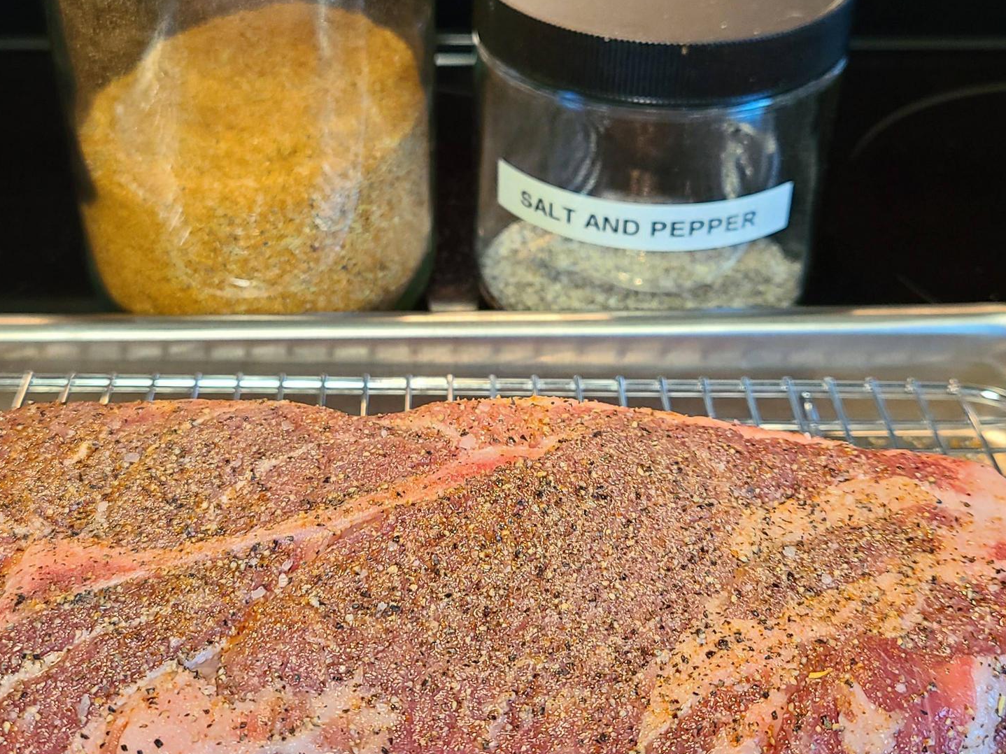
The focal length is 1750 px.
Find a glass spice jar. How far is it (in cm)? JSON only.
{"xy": [652, 102], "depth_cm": 38.7}
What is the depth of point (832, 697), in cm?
30.4
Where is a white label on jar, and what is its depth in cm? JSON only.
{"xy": [644, 217], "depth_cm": 40.5}
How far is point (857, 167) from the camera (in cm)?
49.9
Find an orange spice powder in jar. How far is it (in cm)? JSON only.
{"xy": [263, 167], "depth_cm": 40.6}
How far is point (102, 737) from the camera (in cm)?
30.0
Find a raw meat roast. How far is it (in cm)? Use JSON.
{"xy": [385, 686], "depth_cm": 30.5}
